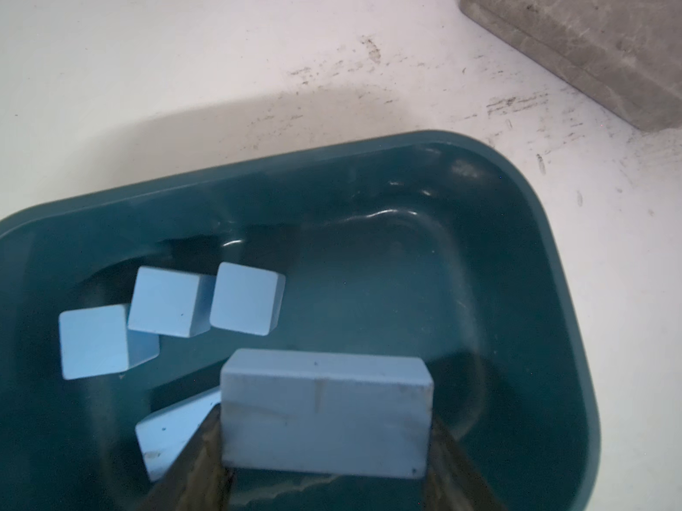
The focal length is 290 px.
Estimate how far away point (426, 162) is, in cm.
13.9
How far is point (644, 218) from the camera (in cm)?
19.7
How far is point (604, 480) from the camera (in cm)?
18.1
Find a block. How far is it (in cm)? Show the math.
Position in the image: (335, 414)
Endpoints: (221, 408), (430, 419)
Apparent span = √((430 − 221)² + (419 − 408)²) = 209 px
Actual span ≈ 5.9 cm
Distance = focal length × actual span ÷ apparent span = 290 × 5.9 ÷ 209 = 8.2 cm
